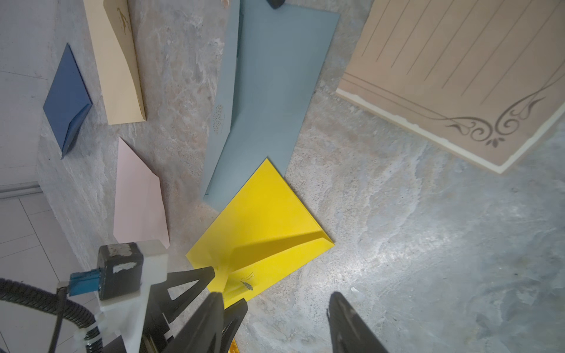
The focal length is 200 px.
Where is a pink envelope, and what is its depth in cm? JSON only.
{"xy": [140, 221], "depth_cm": 37.4}
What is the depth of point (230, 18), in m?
0.203
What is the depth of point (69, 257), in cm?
62.9
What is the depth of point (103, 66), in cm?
32.4
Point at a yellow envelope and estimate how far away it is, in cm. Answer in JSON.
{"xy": [263, 238], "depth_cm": 24.3}
